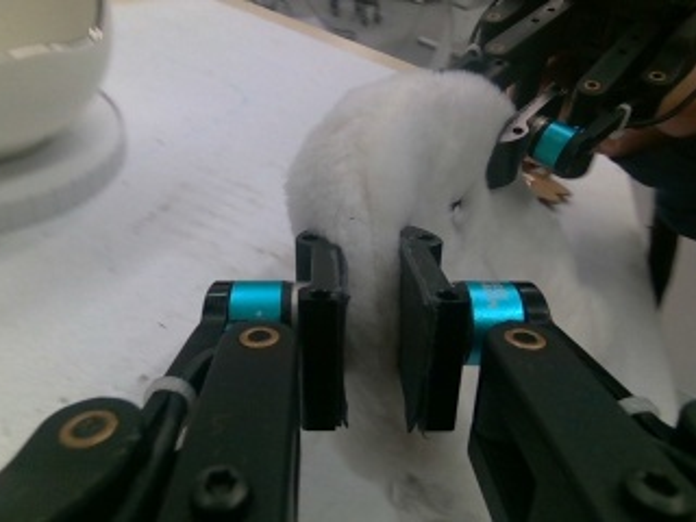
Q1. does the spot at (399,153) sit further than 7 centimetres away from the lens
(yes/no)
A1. Yes.

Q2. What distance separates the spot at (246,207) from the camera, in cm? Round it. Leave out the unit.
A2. 26

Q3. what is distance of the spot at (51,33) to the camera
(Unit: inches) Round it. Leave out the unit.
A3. 9

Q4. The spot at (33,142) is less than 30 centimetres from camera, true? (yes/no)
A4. Yes.

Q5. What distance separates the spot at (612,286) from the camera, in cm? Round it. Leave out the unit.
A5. 30

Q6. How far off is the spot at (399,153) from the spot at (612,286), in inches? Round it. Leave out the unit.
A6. 9

